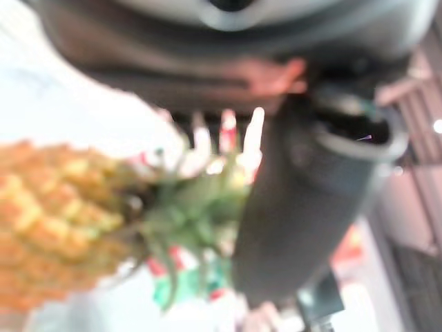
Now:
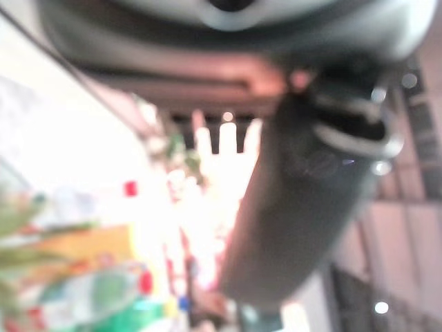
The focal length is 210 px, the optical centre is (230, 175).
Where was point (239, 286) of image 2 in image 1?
moved
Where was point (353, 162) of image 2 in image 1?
on the gripper
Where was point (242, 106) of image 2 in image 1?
on the gripper
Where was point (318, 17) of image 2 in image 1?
on the gripper
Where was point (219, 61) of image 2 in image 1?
moved
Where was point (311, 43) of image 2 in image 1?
on the gripper
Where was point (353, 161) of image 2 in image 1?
on the gripper
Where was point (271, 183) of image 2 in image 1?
on the gripper
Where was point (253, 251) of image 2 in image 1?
moved
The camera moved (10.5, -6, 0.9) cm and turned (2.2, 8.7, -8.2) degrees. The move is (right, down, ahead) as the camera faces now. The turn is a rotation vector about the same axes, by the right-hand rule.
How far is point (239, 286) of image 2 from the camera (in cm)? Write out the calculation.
Same point in image 1: it moved, so can't triangulate
Estimated depth ≈ 8.7 cm
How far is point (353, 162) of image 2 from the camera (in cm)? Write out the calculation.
Same point in image 1: it moves with the camera, so can't triangulate
Estimated depth ≈ 5.5 cm
